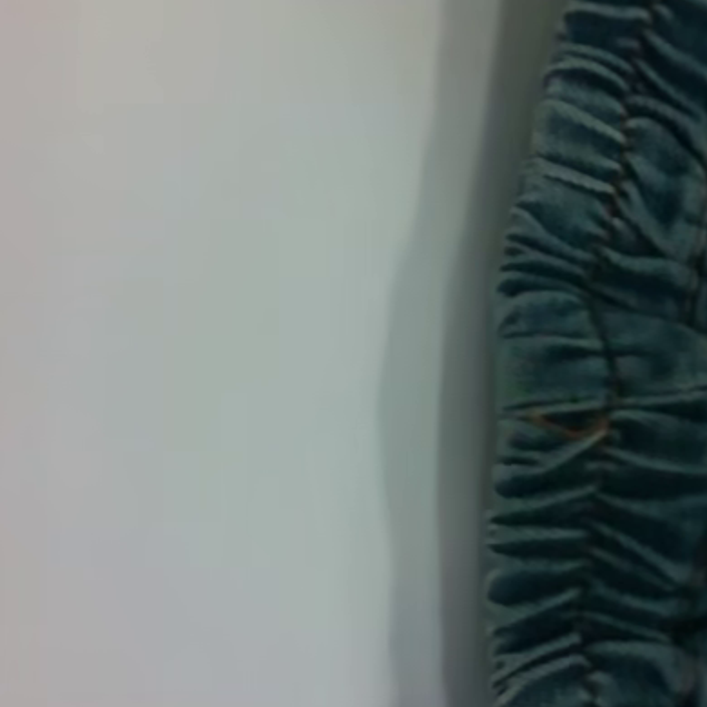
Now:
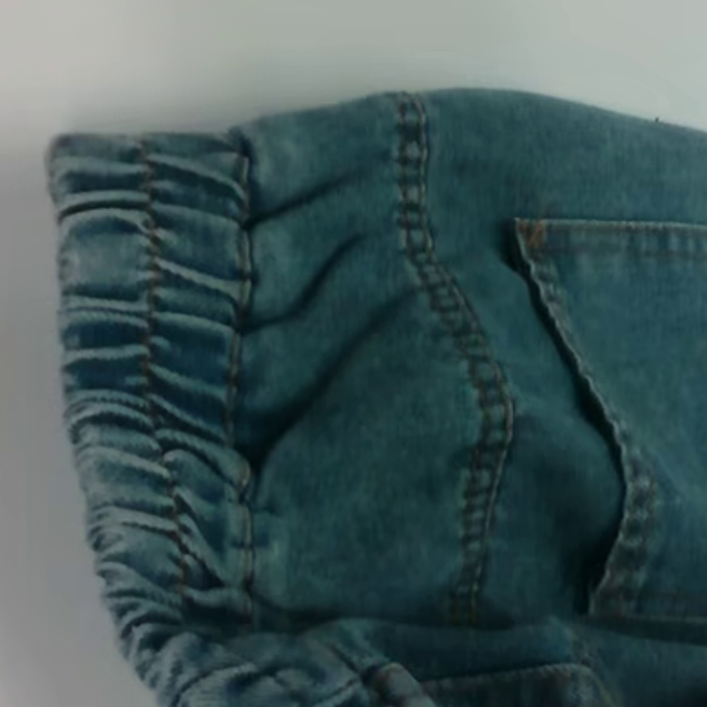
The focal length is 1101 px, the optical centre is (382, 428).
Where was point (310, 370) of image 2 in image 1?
out of view
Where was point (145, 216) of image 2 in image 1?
out of view
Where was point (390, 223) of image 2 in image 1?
out of view
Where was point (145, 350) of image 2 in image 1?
[650, 12]
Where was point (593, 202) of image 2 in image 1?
out of view
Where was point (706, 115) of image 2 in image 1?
out of view
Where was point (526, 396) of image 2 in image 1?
out of view
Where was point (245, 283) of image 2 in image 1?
out of view
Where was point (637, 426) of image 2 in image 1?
out of view
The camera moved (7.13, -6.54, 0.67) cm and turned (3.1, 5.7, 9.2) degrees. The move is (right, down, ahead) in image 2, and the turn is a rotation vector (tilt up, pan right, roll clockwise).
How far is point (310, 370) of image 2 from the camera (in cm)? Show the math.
In image 1: out of view, so can't triangulate
Depth ≈ 25.9 cm
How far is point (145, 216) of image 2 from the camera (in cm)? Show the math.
In image 1: out of view, so can't triangulate
Depth ≈ 24.7 cm
